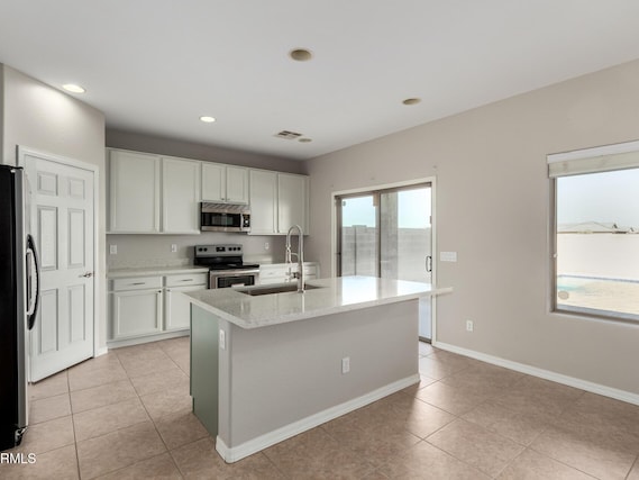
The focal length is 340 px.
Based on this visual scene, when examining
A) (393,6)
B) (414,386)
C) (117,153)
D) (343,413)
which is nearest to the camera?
(393,6)

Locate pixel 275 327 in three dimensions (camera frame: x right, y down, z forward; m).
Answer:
(-0.29, 0.58, 2.23)

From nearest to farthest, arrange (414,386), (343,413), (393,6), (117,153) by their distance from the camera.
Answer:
(393,6)
(343,413)
(414,386)
(117,153)

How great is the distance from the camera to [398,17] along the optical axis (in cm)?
219

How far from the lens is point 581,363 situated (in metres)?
3.06

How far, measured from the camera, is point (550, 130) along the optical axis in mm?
3225

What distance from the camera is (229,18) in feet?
7.21

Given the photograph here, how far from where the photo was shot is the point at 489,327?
3694 mm

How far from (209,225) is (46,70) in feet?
8.28

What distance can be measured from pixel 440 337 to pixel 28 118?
15.8ft

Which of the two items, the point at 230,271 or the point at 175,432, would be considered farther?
the point at 230,271

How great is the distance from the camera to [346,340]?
264 cm

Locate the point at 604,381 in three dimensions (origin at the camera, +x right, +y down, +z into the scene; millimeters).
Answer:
(2431, 1208, 2932)

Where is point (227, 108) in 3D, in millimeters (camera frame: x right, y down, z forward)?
(-1024, -1455, 3760)

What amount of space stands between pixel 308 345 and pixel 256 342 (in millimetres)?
426

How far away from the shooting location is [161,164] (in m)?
4.55

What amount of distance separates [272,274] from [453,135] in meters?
3.23

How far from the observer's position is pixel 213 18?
86.5 inches

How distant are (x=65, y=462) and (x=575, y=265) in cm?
426

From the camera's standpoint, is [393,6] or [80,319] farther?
[80,319]

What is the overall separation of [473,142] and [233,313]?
327 cm

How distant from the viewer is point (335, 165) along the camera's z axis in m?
5.67

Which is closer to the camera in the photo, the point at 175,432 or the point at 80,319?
the point at 175,432
